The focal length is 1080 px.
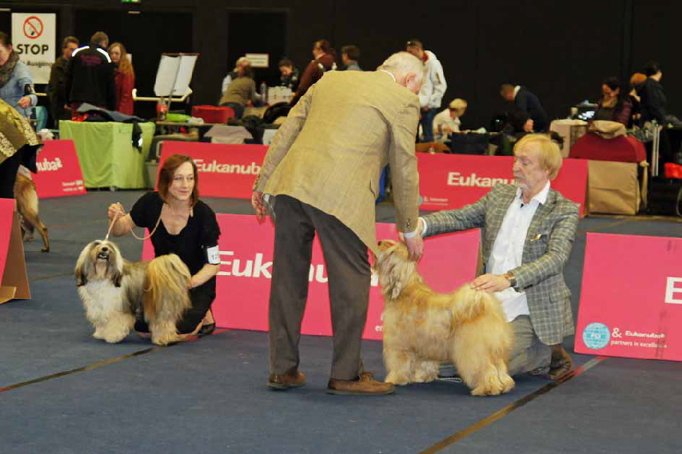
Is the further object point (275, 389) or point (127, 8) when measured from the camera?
point (127, 8)

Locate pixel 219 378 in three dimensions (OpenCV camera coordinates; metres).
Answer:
(-0.50, 0.62, 4.43)

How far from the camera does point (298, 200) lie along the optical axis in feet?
13.4

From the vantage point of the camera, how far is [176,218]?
5.17 meters

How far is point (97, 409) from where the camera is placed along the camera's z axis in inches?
152

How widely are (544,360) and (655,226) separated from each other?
622 cm

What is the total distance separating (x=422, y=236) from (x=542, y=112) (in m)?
9.91

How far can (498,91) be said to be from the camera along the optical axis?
1762 centimetres

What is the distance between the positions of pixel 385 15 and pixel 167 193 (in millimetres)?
13590

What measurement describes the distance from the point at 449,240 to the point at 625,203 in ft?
20.9

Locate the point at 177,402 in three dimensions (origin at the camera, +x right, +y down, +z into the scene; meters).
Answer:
(-0.61, 0.65, 4.00)

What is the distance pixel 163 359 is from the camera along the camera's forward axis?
15.6ft

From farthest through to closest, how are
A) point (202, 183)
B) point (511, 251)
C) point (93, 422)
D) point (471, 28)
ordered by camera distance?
point (471, 28)
point (202, 183)
point (511, 251)
point (93, 422)

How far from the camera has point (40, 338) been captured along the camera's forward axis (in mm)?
5121

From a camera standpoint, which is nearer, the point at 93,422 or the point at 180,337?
the point at 93,422

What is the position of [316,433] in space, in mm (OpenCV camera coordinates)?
(-84, 694, 3627)

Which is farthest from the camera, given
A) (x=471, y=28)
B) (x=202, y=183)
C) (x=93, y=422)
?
(x=471, y=28)

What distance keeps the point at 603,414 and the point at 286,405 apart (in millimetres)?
1177

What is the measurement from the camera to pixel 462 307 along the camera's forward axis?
162 inches

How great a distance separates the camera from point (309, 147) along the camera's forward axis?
4.04m

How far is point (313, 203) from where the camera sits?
397cm

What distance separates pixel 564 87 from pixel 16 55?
1056 cm

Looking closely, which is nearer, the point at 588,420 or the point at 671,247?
the point at 588,420
